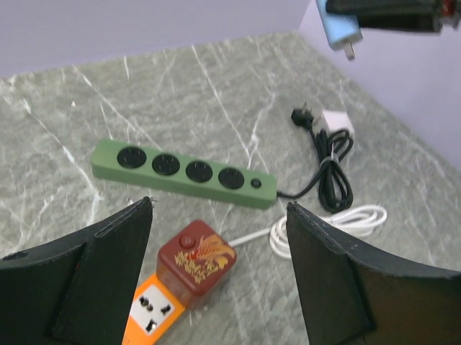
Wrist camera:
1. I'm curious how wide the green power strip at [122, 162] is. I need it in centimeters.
5.2
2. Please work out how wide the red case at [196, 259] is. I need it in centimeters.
7.0
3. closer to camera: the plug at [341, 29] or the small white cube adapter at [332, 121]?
plug
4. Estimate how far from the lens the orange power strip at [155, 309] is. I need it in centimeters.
27.2
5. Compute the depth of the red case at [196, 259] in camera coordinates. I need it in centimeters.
25.0
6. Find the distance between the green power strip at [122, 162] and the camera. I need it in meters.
0.359
